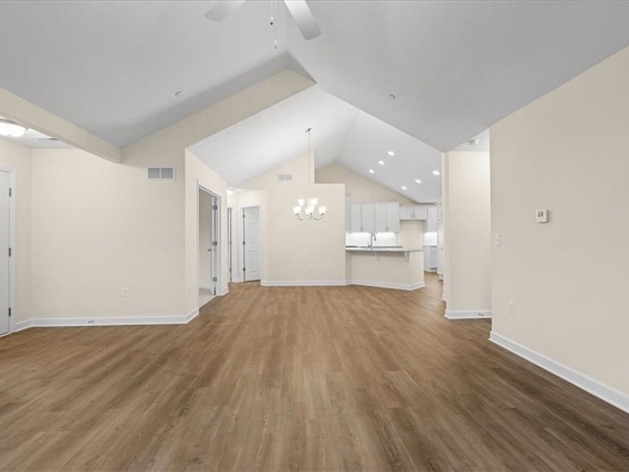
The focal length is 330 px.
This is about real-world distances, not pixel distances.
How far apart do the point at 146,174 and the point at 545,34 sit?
4837 mm

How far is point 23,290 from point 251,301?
139 inches

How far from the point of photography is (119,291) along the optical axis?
4.82 m

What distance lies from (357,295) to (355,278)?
72.6 inches

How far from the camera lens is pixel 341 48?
12.9 ft

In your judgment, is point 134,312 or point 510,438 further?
point 134,312

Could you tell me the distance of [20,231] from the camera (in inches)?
181

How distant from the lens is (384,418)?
88.7 inches

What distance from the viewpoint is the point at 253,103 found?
5.14 m

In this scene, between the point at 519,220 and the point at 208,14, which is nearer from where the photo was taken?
the point at 208,14

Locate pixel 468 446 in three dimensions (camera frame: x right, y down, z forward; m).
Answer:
(0.90, 1.23, 1.95)

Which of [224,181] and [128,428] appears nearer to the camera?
[128,428]

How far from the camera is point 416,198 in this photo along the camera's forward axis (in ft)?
37.3

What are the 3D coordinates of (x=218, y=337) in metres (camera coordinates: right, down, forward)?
(-1.21, 1.28, 4.16)

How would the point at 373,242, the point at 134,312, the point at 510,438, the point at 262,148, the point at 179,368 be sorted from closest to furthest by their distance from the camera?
1. the point at 510,438
2. the point at 179,368
3. the point at 134,312
4. the point at 262,148
5. the point at 373,242

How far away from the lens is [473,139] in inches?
185

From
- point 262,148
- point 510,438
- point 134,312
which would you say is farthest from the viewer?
point 262,148

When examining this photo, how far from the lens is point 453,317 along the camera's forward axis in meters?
5.11

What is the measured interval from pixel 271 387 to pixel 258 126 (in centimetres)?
434

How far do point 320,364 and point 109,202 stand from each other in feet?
12.5

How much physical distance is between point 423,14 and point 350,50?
3.92 ft

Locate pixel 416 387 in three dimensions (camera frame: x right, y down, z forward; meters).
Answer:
(0.83, 1.24, 2.73)

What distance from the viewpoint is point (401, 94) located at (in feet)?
14.0
